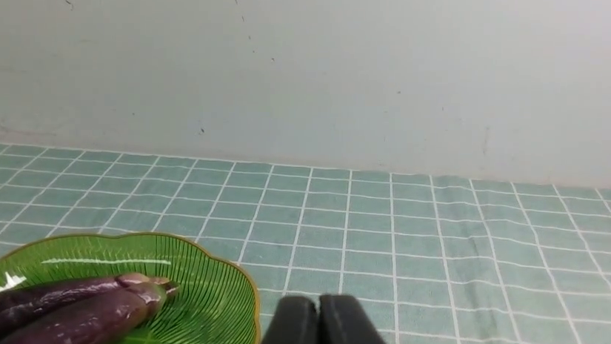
Depth of pixel (x=579, y=130) from the viewer (cm)?
Answer: 78.1 centimeters.
Is pixel (x=355, y=320) out past 6 centimeters from the camera? True or false?
Answer: True.
Estimate depth: pixel (x=343, y=196). I need it in cm.
Answer: 75.8 centimeters.
which one closer to camera, pixel (x=273, y=82) or pixel (x=431, y=233)?
Answer: Pixel (x=431, y=233).
Depth estimate for pixel (x=364, y=217), please. I need it in cm.
Answer: 71.4 centimeters.
